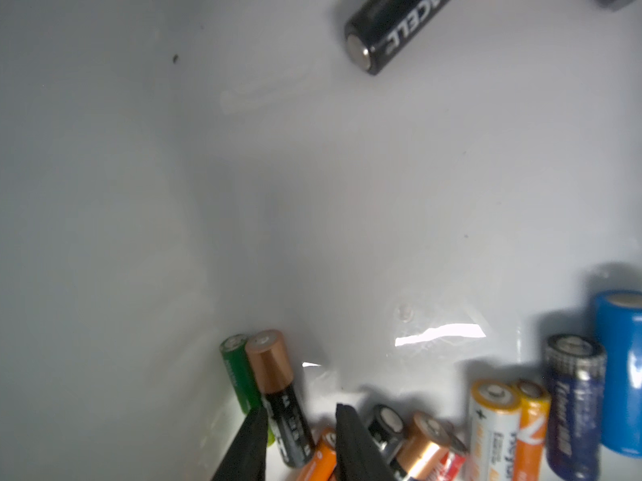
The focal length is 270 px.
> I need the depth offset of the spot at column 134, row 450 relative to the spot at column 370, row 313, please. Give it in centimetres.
About 2.3 cm.
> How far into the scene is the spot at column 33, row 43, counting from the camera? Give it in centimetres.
About 8.1 cm.
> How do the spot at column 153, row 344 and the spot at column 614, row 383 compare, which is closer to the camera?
The spot at column 614, row 383.
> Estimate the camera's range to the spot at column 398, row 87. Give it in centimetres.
About 7.9 cm.
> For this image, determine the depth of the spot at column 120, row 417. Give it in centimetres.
About 11.4 cm.
